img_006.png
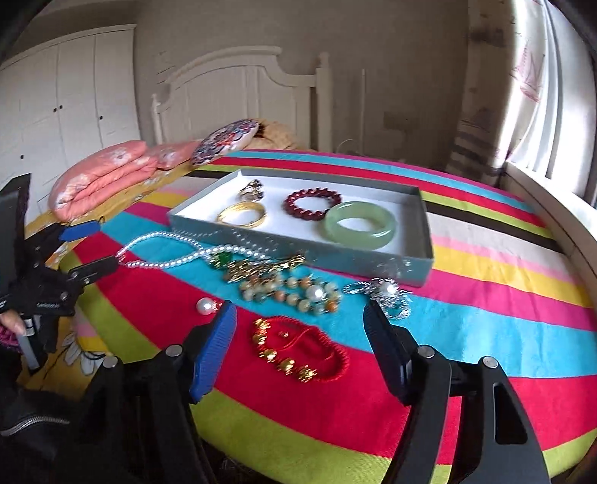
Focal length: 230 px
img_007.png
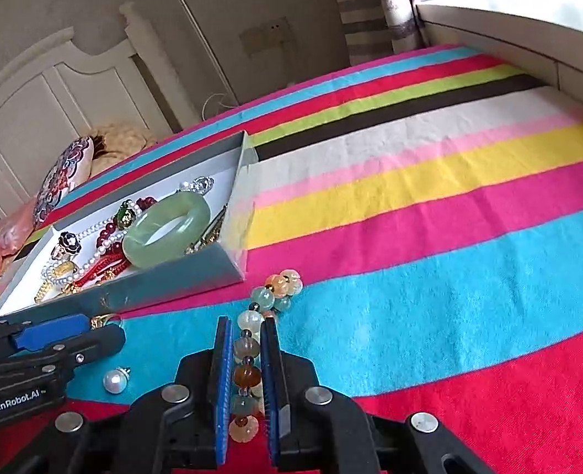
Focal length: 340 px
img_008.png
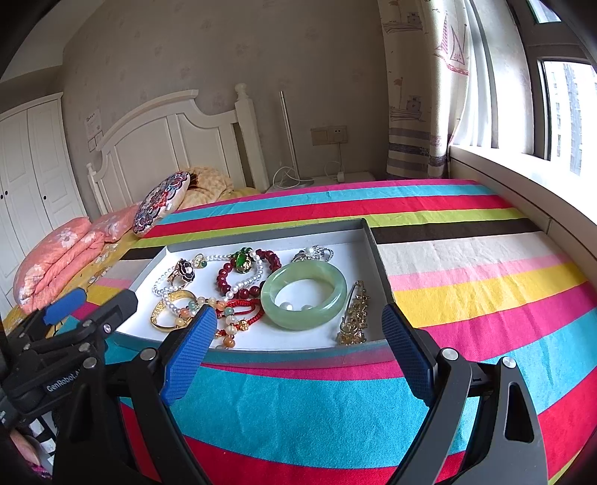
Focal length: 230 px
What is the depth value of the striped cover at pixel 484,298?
16.5 centimetres

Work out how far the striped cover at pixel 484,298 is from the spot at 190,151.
136.8 centimetres

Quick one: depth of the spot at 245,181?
118.3 centimetres

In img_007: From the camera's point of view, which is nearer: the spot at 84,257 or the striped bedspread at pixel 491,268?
The striped bedspread at pixel 491,268

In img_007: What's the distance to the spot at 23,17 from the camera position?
87.2 centimetres

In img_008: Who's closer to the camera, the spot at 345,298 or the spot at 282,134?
The spot at 345,298

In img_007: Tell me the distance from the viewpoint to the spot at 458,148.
22.5 centimetres

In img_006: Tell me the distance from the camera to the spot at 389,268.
18.8 centimetres

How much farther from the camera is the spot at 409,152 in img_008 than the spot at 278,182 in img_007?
43.6 centimetres

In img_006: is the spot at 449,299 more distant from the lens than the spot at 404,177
Nope

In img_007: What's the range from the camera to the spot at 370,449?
5.7 centimetres

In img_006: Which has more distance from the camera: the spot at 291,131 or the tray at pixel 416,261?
The spot at 291,131

